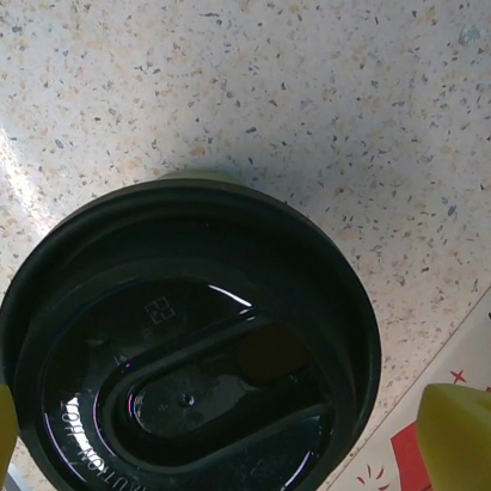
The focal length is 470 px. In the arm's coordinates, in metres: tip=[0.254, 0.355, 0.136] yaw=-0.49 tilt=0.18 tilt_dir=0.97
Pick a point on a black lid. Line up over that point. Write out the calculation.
Black lid: pixel (186, 338)
Where the gripper would land: (214, 391)
Gap right in the image ~ -0.006 m
Gap up in the image ~ 0.014 m
Image right, in the arm's axes = (cos(yaw), sin(yaw)) = (cos(-0.49), sin(-0.49)) = (0.882, -0.471)
Image up, in the arm's axes = (-sin(yaw), cos(yaw)) = (0.471, 0.882)
Move = gap right * image right + gap up * image up = -0.006 * (0.882, -0.471) + 0.014 * (0.471, 0.882) = (0.001, 0.015) m
Target = tip + move = (0.254, 0.355) + (0.001, 0.015) = (0.255, 0.370) m
Distance to move = sqrt(0.001**2 + 0.015**2) = 0.015 m
Lined up to begin with (within 0.02 m)? 0.015 < 0.02, so yes
